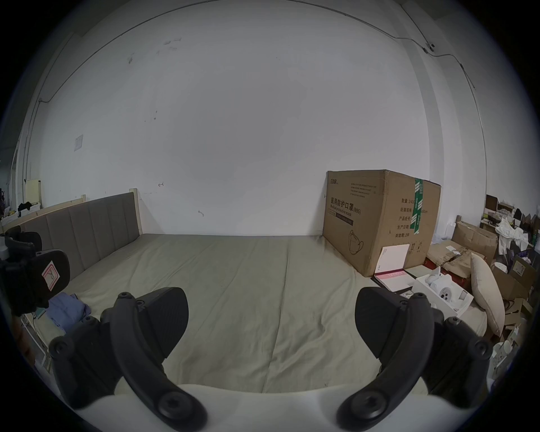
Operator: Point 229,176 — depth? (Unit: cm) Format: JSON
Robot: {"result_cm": 106.2}
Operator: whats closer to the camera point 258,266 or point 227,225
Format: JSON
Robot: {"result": "point 258,266"}
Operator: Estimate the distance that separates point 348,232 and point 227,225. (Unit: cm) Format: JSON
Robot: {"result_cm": 81.7}
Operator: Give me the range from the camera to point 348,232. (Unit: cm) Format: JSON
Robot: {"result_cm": 83.2}
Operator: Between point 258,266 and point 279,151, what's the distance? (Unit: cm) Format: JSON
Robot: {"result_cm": 76.7}
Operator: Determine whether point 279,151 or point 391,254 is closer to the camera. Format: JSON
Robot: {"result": "point 391,254"}
